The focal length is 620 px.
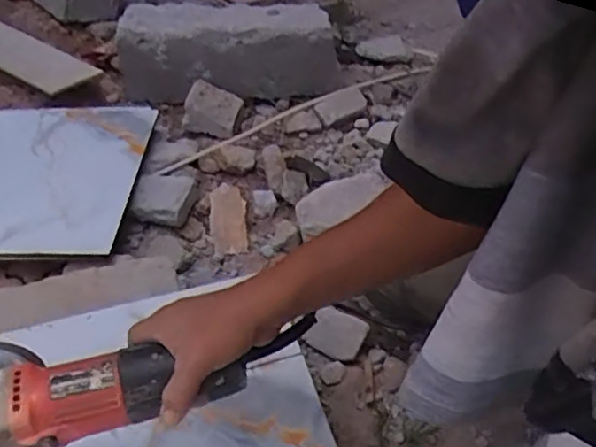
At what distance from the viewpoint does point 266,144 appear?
1.201 metres

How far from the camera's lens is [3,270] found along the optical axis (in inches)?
37.31

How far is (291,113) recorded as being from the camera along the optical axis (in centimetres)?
124.2

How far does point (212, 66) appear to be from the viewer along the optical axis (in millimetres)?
1245

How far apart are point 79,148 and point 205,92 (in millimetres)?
275

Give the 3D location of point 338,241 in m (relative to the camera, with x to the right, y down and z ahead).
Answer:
(0.033, 0.015, 0.511)

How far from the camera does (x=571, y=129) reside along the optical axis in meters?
0.221

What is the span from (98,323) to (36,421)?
26.8cm

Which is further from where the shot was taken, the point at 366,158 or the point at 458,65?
the point at 366,158

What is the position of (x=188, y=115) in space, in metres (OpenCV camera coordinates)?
(-0.213, -0.209, 1.209)

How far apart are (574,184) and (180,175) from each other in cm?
90.2

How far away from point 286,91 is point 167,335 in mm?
818

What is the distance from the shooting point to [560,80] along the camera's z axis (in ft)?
0.730

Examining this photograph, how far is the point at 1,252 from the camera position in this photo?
0.897m

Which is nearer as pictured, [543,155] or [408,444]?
[543,155]

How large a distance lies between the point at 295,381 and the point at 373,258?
230 mm

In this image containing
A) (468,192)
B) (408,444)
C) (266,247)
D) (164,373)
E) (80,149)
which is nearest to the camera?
(468,192)

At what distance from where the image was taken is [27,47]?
1578mm

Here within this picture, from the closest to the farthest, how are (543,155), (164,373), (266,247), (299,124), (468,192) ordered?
(543,155)
(468,192)
(164,373)
(266,247)
(299,124)

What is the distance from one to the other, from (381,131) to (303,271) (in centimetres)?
73.4

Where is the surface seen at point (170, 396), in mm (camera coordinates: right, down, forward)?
(-104, 141, 506)

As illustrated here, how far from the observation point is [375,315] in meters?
0.863

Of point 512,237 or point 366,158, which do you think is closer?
point 512,237
